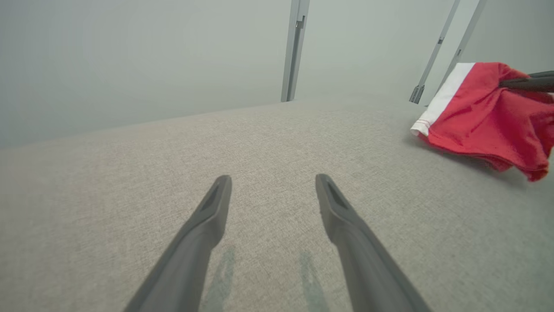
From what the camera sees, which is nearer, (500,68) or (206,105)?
(500,68)

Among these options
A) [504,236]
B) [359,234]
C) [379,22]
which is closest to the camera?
[359,234]

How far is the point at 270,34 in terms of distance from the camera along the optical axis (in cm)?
62.0

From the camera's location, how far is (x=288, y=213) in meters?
0.162

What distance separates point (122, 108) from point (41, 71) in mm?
157

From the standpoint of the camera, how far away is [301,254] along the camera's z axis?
0.449 feet

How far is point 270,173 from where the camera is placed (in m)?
0.199

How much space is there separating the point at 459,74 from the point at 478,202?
194mm

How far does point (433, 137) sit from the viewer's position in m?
0.270

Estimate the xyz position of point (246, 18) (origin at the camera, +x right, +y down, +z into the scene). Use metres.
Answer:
(-0.080, -0.395, 0.560)

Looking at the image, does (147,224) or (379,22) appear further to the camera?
(379,22)

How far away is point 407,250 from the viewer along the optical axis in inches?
5.87

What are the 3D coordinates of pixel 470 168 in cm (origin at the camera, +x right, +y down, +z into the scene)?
(23.9, 0.3, 25.5)

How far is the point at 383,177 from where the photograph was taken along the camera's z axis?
21.3 centimetres

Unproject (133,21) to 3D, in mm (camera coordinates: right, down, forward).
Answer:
(-307, -310, 438)

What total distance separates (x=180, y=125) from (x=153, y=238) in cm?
17.7

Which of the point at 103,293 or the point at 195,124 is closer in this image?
the point at 103,293

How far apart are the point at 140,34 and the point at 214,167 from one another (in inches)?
18.11

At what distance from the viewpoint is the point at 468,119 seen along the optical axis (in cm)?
26.2

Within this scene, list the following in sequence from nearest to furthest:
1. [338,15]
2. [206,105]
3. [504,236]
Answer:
[504,236] → [206,105] → [338,15]

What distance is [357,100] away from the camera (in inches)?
17.64

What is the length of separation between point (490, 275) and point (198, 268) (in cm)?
19.9

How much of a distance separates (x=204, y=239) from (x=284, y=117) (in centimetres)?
27.2
